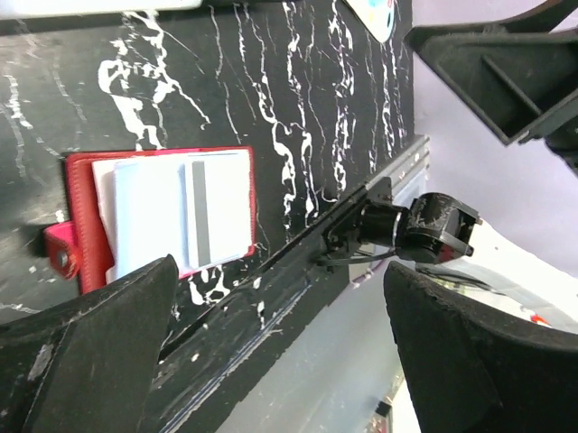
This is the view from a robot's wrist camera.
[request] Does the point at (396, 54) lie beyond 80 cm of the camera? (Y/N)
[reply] N
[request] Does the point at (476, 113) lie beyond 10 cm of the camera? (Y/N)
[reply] Y
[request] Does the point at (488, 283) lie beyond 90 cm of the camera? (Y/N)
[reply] N
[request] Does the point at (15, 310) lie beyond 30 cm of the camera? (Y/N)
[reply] N
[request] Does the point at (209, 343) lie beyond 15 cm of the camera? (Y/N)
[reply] Y
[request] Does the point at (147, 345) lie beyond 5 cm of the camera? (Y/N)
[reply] Y
